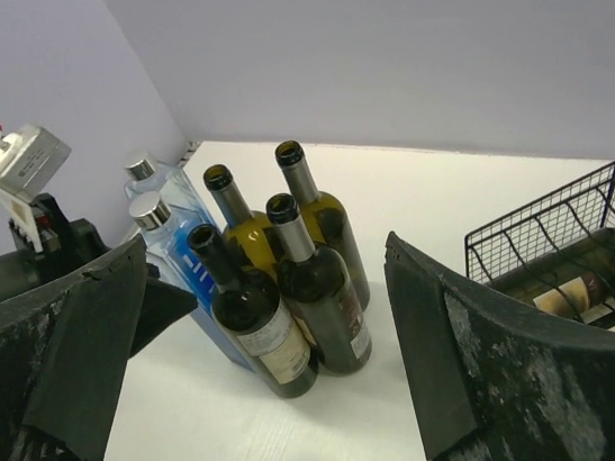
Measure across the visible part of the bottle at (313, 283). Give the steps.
Actual size: about 7.0 cm
Edge pixels: (283, 295), (347, 271)
Apparent size = sqrt((347 - 283)^2 + (295 - 271)^2) = 68 px
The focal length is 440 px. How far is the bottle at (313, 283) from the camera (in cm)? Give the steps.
Depth = focal length * actual size / apparent size = 440 * 7.0 / 68 = 45.3 cm
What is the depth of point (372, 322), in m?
0.602
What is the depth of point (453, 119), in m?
0.734
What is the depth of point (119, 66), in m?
0.895
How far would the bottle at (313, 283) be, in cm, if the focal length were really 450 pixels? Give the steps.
Depth = focal length * actual size / apparent size = 450 * 7.0 / 68 = 46.3 cm
